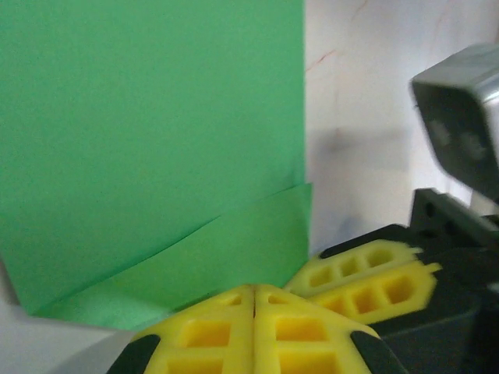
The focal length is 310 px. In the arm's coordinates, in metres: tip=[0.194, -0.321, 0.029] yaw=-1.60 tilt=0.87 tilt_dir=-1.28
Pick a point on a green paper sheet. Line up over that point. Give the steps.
Green paper sheet: at (151, 114)
Going straight down, the gripper lands at: (224, 285)
Offset right in the image ~ -0.022 m
Offset up in the image ~ 0.055 m
Image right, in the arm's axes = (cos(yaw), sin(yaw)) = (cos(-1.60), sin(-1.60)) = (-0.029, -1.000)
Image up, in the arm's axes = (-sin(yaw), cos(yaw)) = (1.000, -0.029)
Move = offset right * image right + offset up * image up = -0.022 * (-0.029, -1.000) + 0.055 * (1.000, -0.029) = (0.056, 0.020) m
Goal = tip + move = (0.194, -0.321) + (0.056, 0.020) = (0.250, -0.301) m
Distance to move = sqrt(0.056**2 + 0.020**2) = 0.059 m
Already lined up (within 0.02 m)? 0.059 >= 0.02, so no
